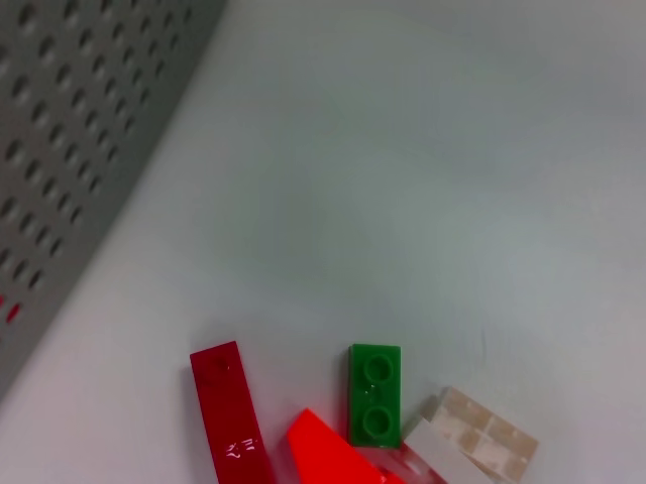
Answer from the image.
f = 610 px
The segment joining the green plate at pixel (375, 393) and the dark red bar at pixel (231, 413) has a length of 0.044 m.
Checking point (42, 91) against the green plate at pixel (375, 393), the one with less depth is point (42, 91).
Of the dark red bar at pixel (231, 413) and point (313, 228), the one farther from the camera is point (313, 228).
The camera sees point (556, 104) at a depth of 0.230 m.
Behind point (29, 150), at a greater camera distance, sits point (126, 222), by 0.072 m.
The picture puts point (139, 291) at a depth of 0.204 m.
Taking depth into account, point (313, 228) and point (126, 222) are 0.063 m apart.
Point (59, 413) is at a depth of 0.193 m.
